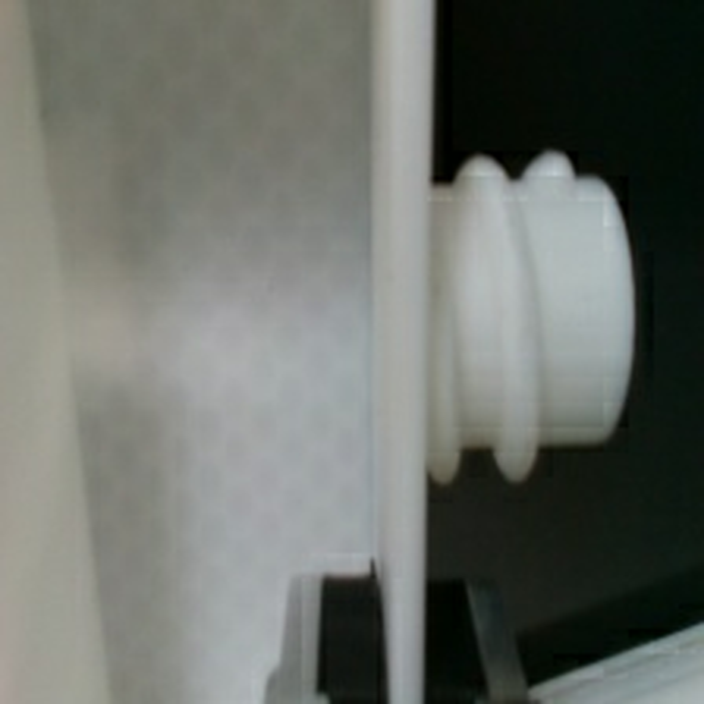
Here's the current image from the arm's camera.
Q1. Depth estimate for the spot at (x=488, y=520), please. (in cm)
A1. 14.9 cm

